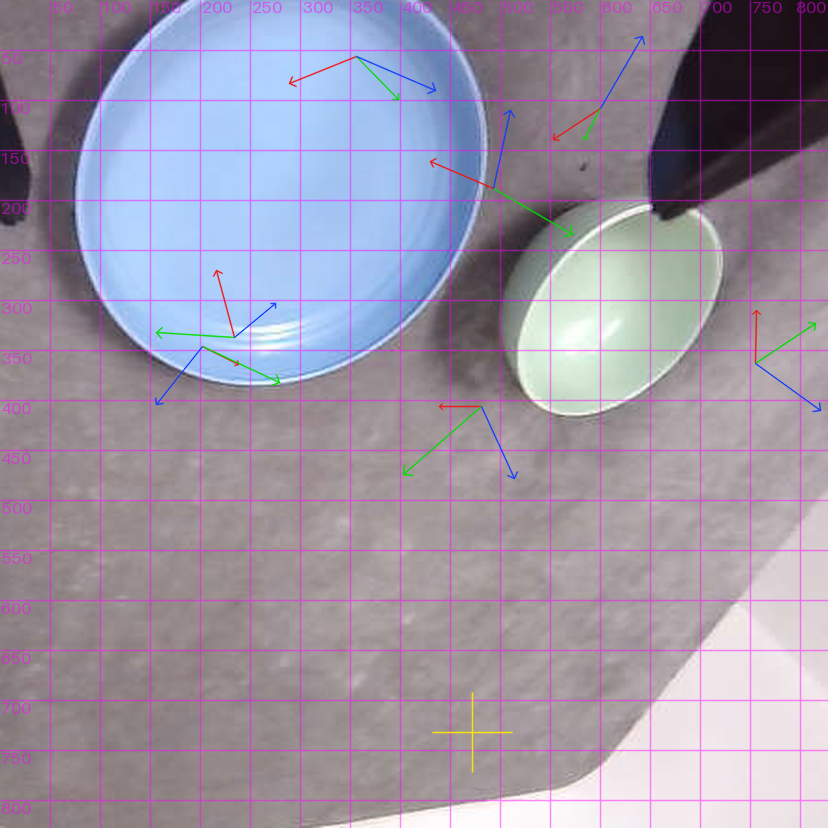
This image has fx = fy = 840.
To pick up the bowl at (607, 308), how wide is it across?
approx. 13.7 centimetres
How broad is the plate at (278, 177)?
approx. 19.8 centimetres
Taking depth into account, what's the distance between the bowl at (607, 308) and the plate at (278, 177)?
approx. 25.6 centimetres
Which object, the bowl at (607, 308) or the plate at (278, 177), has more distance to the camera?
the bowl
